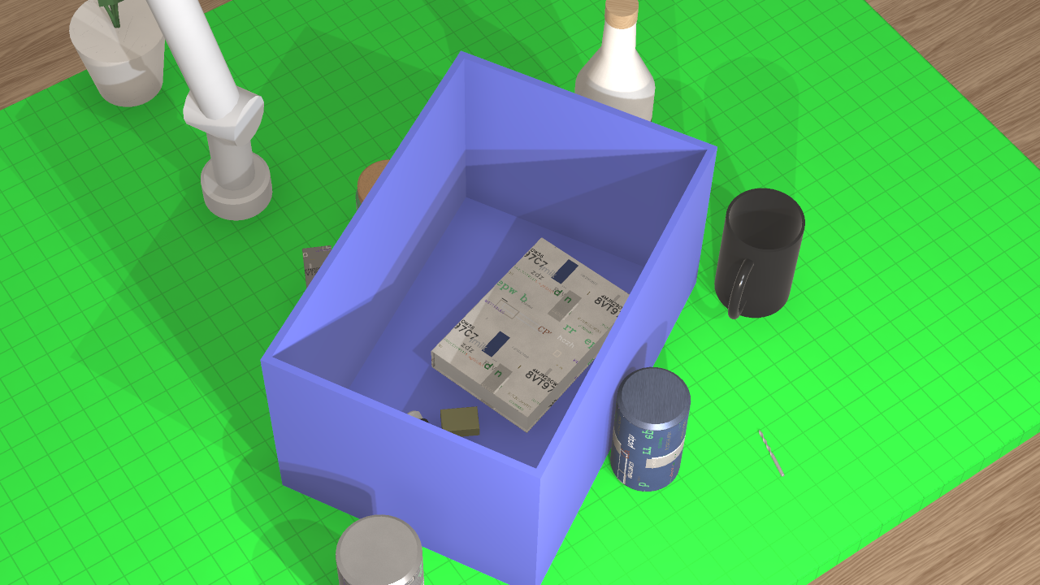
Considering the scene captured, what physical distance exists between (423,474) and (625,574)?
9.05 inches

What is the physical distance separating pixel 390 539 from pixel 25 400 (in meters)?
0.427

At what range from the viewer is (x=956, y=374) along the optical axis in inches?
76.06

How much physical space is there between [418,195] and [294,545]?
34.9cm

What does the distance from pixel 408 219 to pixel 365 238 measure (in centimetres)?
10.6

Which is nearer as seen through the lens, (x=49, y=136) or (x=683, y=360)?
(x=683, y=360)

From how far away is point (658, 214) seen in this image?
191.3cm

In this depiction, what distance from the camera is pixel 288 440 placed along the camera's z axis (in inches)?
69.74

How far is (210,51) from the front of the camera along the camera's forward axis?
70.91 inches

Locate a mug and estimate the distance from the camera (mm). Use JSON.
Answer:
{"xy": [756, 270], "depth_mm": 1897}

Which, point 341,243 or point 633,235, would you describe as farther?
point 633,235

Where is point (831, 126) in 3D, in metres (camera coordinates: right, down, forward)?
(0.330, -0.176, 2.102)

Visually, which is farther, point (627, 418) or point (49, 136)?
point (49, 136)

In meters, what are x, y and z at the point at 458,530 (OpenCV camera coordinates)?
(-0.054, 0.211, 1.759)

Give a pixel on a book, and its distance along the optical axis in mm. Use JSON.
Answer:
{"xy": [530, 335], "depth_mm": 1911}

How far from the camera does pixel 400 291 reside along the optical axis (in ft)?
6.389

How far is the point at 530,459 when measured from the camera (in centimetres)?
186.9

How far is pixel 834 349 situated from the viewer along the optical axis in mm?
1946

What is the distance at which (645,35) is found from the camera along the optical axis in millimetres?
2169
